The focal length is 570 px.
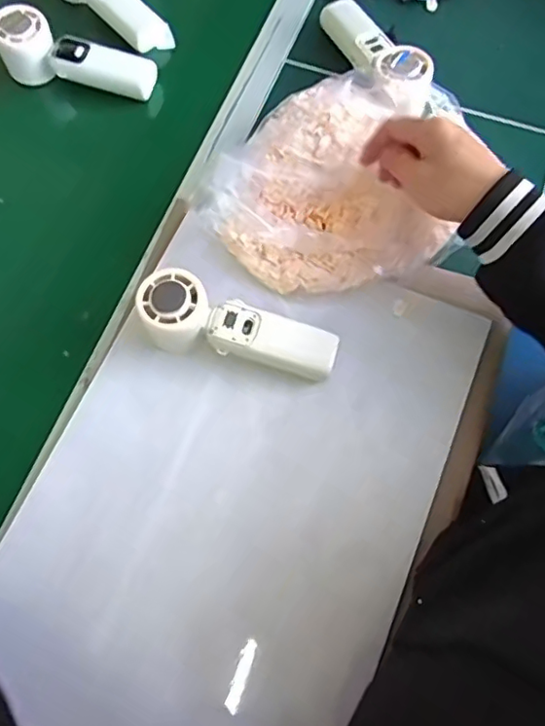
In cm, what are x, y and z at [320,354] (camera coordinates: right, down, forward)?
(4.0, -0.7, 46.8)

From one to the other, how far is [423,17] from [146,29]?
1.016 feet

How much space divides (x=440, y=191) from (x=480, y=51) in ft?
1.01

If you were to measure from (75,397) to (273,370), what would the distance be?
0.17 metres

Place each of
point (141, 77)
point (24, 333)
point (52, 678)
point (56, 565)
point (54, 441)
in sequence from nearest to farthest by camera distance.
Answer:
1. point (52, 678)
2. point (56, 565)
3. point (54, 441)
4. point (24, 333)
5. point (141, 77)

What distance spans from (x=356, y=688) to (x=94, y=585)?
0.673 ft

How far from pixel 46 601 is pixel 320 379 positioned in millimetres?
264

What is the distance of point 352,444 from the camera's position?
0.47 metres

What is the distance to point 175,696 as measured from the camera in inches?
15.77

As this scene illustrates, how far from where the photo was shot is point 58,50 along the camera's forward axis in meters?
0.58

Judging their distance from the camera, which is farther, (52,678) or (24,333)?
(24,333)

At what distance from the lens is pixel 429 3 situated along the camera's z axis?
0.64 m

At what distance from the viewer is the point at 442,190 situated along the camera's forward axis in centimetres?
43.9

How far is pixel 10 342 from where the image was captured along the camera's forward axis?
0.53 m

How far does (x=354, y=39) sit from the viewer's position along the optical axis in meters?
0.58

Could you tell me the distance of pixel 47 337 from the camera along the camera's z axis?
527 millimetres

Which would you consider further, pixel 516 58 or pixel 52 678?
pixel 516 58

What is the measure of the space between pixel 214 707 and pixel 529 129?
0.60m

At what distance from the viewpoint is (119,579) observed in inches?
16.93

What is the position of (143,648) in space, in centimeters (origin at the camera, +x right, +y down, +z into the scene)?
(-9.4, 20.7, 41.2)

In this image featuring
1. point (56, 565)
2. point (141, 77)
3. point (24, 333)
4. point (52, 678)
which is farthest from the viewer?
point (141, 77)

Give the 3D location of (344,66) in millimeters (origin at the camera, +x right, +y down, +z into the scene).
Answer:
(76, -315, 603)

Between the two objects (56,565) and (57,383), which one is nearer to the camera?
(56,565)
